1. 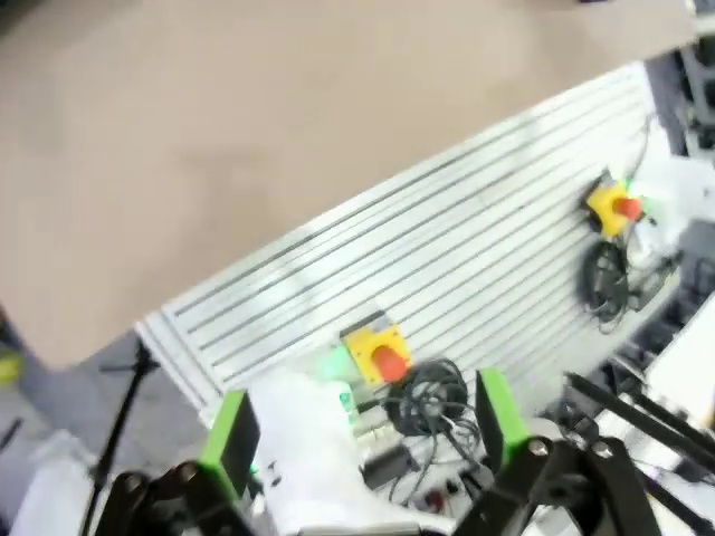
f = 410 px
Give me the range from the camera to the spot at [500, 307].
about 66.9 cm
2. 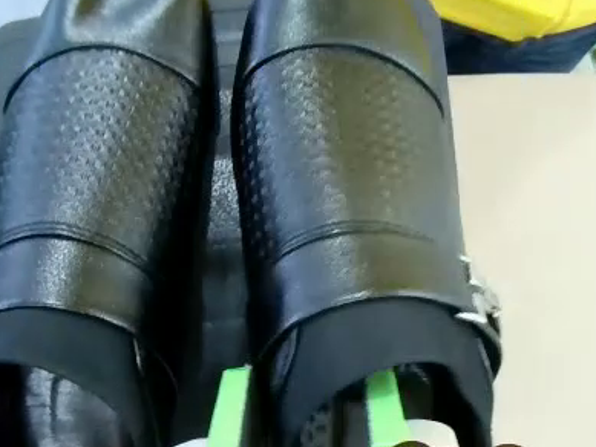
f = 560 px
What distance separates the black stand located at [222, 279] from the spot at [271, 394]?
about 11.1 cm
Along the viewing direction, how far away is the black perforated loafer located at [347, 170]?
about 14.8 cm
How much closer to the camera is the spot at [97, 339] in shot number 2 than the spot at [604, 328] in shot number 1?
59.8 cm
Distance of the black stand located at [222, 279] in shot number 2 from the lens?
about 22.9 cm
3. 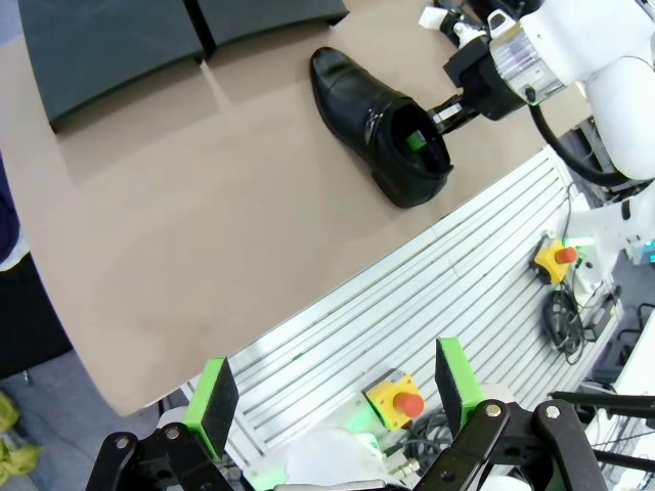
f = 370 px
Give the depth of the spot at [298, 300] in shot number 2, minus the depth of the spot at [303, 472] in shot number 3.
-36.1 cm
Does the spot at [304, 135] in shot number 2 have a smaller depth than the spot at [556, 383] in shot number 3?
yes
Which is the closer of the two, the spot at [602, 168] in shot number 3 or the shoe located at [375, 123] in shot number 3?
the shoe located at [375, 123] in shot number 3
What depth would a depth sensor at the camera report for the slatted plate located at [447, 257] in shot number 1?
about 60.8 cm
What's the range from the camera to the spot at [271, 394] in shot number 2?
about 12.3 cm
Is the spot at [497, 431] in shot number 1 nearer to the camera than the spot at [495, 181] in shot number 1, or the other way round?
the spot at [497, 431] in shot number 1
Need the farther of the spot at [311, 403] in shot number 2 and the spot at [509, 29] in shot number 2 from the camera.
the spot at [509, 29] in shot number 2
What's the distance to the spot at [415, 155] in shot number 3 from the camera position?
about 46.5 cm
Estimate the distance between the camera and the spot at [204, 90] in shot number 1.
about 32.5 cm
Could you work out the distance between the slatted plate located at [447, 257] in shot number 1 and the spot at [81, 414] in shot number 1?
about 145.1 cm
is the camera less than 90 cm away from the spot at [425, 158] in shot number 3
yes
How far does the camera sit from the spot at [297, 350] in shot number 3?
about 58.8 cm
